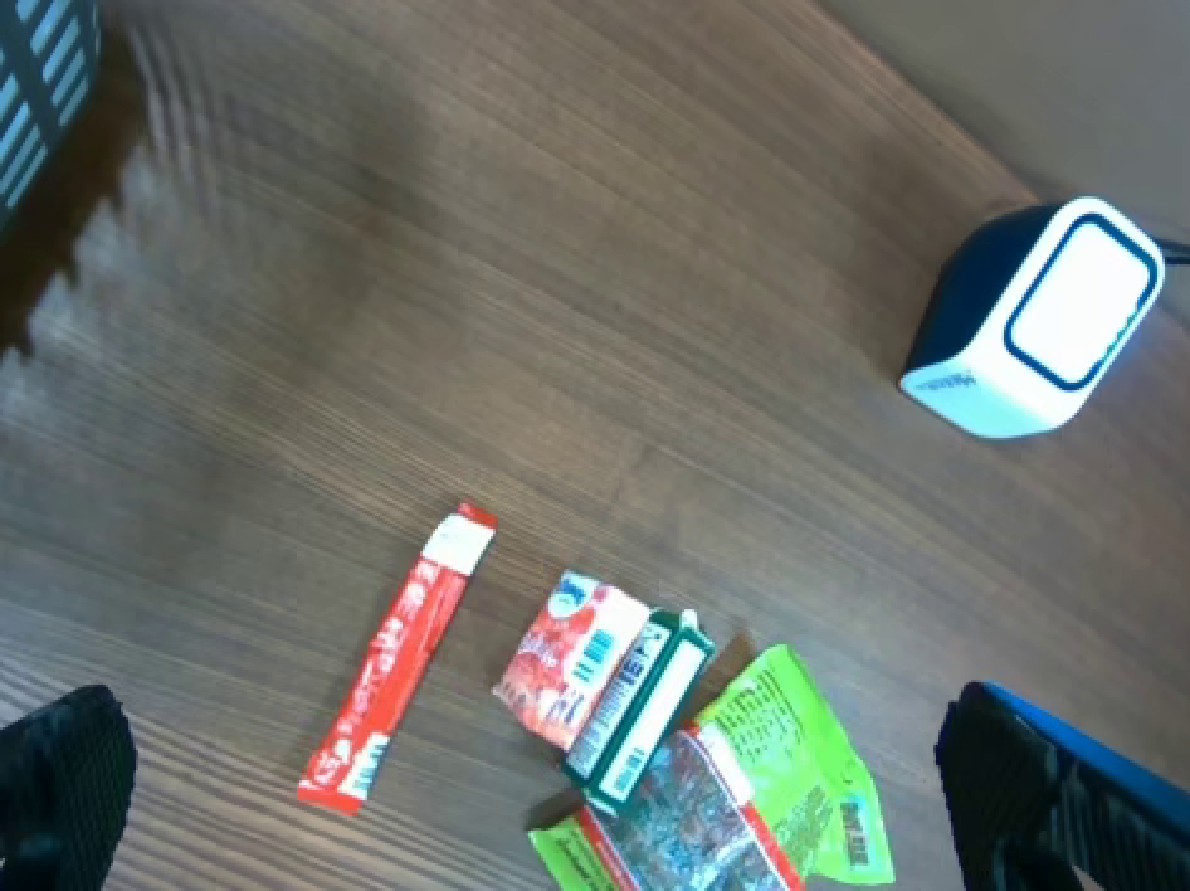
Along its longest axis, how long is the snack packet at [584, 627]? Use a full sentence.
Judging from the image, the snack packet at [584, 627] is about 0.072 m long.
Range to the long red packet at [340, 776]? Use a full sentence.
Seen from the camera, the long red packet at [340, 776] lies at a depth of 0.373 m.
